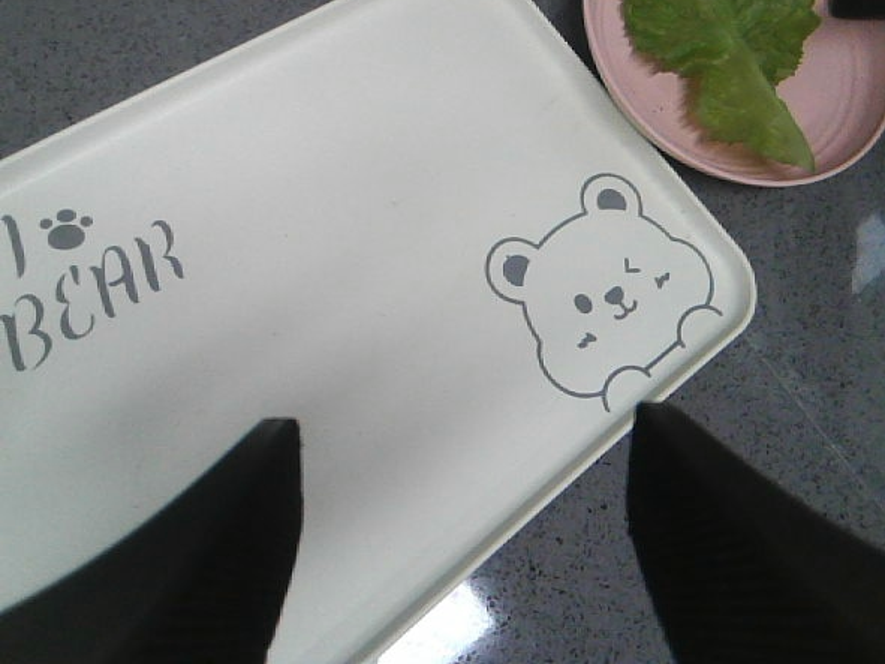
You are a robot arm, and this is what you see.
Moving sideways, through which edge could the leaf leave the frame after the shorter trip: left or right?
Right
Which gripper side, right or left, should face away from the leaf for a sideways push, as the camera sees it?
Left
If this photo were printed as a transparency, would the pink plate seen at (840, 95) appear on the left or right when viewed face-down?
Left
